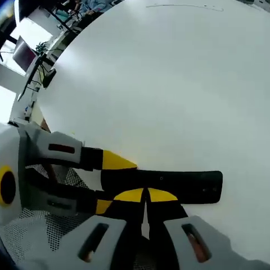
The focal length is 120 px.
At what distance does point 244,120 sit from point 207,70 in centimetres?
9.0

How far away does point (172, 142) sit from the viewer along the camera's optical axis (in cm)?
13.7

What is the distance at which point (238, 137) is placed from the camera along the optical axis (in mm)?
101

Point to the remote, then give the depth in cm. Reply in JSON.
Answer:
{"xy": [186, 184], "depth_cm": 10.8}

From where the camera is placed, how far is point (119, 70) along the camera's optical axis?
0.203 m

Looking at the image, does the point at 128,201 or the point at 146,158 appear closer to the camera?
the point at 128,201

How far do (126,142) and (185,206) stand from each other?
0.375ft

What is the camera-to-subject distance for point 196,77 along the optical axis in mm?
137

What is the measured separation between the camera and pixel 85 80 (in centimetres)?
24.6

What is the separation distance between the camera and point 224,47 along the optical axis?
12.0 centimetres

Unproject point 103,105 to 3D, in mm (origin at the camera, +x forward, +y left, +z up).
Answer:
(197, 55, 50)

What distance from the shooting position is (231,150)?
0.103m

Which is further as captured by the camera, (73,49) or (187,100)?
(73,49)

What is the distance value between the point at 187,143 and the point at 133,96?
0.340 feet

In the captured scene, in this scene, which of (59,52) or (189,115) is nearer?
(189,115)

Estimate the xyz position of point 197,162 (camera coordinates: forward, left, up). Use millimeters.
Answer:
(119, -70, -32)

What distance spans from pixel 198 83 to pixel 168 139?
0.088 meters

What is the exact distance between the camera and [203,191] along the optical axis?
0.098m
